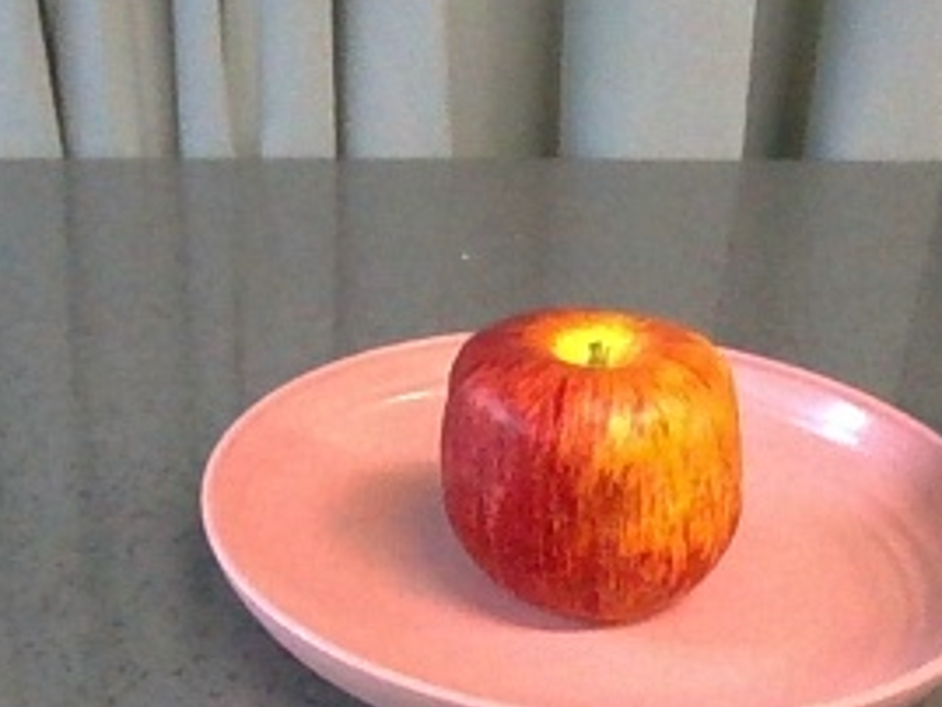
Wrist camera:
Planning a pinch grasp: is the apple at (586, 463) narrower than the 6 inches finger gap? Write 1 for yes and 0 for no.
1
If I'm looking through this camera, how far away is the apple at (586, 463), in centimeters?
30.0 centimeters
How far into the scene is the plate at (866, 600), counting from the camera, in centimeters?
34.1 centimeters
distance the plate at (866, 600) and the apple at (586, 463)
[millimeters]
91 millimeters
